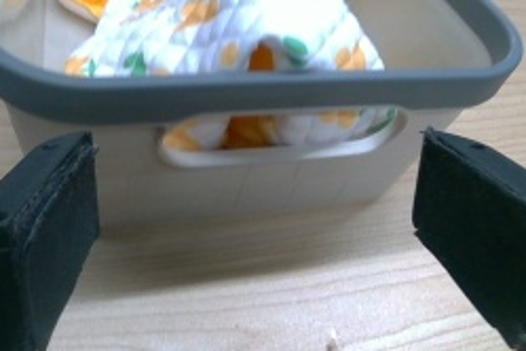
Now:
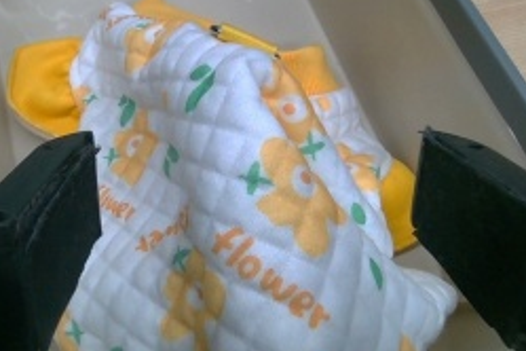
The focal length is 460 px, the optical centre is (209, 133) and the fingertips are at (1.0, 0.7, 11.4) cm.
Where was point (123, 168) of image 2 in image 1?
[145, 7]
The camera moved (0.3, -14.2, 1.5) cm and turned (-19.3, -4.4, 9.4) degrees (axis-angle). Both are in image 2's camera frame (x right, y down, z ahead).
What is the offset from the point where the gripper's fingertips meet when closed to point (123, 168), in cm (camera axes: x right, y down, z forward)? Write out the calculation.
In image 1: (145, 7)
Lens distortion: small
Corrected for the turn = (145, 7) rotated by (19.3, 4.4, -9.4) degrees = (137, -169)
Parallax in y = -169 - 168 = -337 px
Pixels from centre = -169 - 133 = -302 px
Depth = (focal length · move down - pixels from centre · move ahead) / parallax = (460 · (-14.2) - (-302) · 1.5) / (-337) = (-6532 - (-453)) / (-337) = -6079 / (-337) = 18.0 cm
Right of the camera = (x - centre x) · depth / focal length = (123 - 209) · 18.0 / 460 = -3.4 cm
Down from the camera = (y - centre y) · depth / focal length = (168 - 133) · 18.0 / 460 = 1.4 cm
From the fingertips = (right, down, depth) - fingertips = (-3.4, 1.4, 18.0) - (1.0, 0.7, 11.4) = (-4.4, 0.7, 6.6) cm
Would the fingertips close on that exact spot? no
